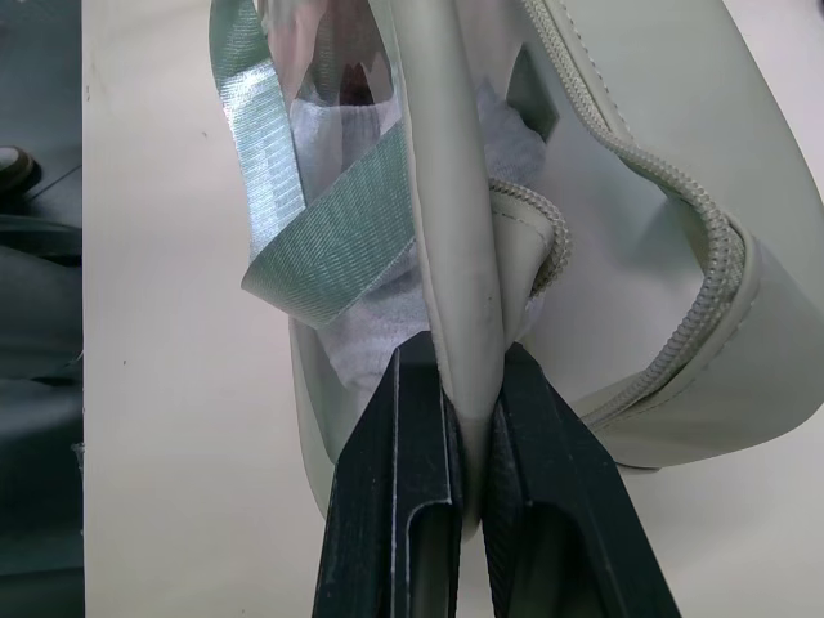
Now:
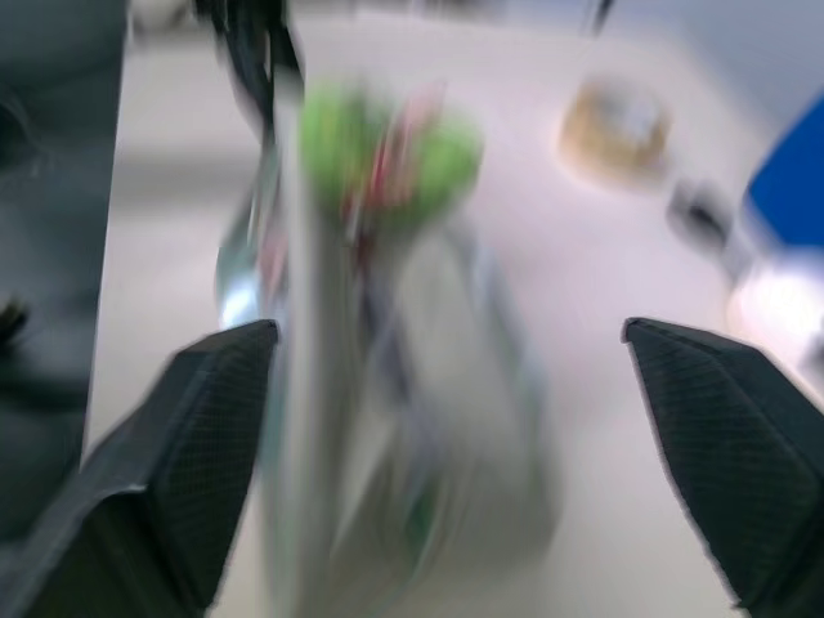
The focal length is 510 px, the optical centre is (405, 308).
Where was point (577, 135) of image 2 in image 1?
out of view
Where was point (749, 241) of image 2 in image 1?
out of view
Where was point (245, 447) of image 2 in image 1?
on the gripper
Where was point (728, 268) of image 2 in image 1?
out of view
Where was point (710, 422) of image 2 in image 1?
on the gripper
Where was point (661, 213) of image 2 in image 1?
out of view
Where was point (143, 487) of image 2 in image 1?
on the gripper
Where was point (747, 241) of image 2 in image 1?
out of view
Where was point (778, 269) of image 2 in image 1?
out of view
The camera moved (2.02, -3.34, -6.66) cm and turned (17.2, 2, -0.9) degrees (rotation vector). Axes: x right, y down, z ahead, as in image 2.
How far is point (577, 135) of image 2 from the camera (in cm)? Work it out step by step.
Same point in image 1: out of view, so can't triangulate
Estimated depth ≈ 52.8 cm
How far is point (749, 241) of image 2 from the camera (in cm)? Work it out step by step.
Same point in image 1: out of view, so can't triangulate
Estimated depth ≈ 50.2 cm
